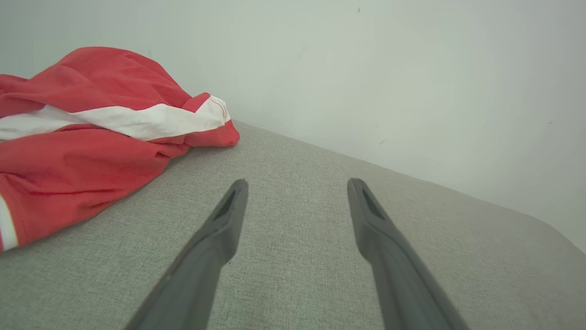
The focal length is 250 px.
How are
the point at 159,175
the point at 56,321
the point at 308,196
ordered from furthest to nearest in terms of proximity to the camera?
the point at 308,196
the point at 159,175
the point at 56,321

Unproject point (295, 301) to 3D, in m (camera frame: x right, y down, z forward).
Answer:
(0.003, 0.115, 0.203)

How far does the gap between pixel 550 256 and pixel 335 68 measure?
1.783 ft

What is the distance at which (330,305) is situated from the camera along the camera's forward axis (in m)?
0.208

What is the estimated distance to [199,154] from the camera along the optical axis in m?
0.333

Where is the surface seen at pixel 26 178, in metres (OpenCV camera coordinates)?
(-0.212, 0.010, 0.190)

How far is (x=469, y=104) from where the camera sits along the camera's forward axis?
0.607 m

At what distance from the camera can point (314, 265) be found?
235mm

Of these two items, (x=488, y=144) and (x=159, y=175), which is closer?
(x=159, y=175)

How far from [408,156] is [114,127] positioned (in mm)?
658

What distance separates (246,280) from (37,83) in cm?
26.7

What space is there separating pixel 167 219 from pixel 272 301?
0.406ft

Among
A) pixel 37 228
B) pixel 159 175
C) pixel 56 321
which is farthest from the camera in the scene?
pixel 159 175

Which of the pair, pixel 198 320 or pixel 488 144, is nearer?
pixel 198 320

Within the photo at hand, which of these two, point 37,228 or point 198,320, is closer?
point 198,320

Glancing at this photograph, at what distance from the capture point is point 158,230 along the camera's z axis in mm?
221

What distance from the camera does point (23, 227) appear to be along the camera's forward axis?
16.8 cm

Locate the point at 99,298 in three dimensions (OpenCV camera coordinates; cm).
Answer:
(-13.7, 9.4, 16.7)

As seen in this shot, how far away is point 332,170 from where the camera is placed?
407 mm

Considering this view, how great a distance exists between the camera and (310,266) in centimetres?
23.3

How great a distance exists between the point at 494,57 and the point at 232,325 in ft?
2.383

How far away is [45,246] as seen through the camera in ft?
0.599

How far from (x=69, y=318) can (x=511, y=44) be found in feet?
2.726
